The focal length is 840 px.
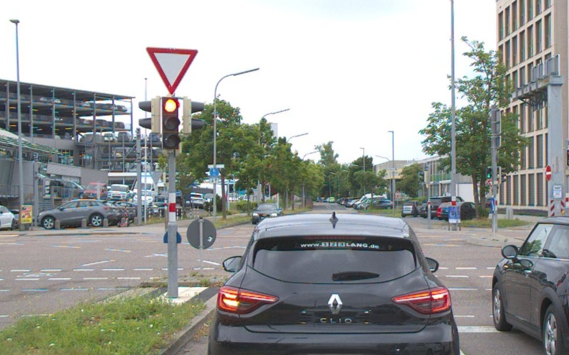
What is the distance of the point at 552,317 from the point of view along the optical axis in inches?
313

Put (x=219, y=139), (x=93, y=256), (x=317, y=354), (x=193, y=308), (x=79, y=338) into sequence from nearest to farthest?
(x=317, y=354) < (x=79, y=338) < (x=193, y=308) < (x=93, y=256) < (x=219, y=139)

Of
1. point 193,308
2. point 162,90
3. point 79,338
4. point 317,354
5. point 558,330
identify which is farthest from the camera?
point 162,90

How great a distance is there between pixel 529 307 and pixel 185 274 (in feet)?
37.1

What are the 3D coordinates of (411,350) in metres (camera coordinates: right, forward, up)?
(0.80, 5.24, -1.03)

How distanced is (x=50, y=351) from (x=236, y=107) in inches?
1929

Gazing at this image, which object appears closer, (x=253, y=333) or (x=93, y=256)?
(x=253, y=333)

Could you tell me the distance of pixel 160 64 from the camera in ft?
45.4

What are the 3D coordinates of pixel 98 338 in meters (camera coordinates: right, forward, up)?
(-1.84, 8.49, -1.52)

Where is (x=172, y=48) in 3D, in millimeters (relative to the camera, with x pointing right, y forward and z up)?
(-1791, 13809, 1971)

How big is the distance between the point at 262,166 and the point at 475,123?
60.1ft

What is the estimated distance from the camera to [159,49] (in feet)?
45.3

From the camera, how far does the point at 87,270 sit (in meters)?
20.0

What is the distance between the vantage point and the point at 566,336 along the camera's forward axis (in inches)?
298

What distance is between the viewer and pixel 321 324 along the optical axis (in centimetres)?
508

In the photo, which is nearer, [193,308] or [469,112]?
[193,308]

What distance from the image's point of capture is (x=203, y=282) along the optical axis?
1595cm

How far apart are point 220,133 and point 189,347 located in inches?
1843

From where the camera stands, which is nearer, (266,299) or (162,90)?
(266,299)

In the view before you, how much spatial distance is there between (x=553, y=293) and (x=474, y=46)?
5102cm

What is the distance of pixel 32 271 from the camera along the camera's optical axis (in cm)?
1981

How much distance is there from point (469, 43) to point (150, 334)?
167 feet

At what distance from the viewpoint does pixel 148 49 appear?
45.2ft
